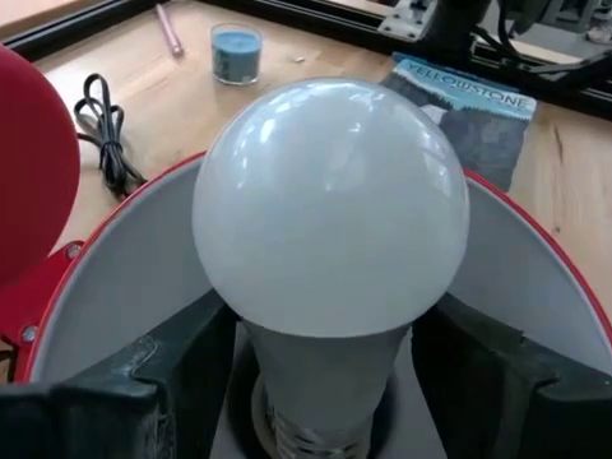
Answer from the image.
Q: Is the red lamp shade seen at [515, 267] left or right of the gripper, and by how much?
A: 5.5 cm right
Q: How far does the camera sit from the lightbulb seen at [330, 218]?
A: approximately 6.6 cm
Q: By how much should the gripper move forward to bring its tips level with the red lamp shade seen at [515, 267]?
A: approximately 1.0 cm
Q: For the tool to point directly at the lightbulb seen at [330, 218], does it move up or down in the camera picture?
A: up
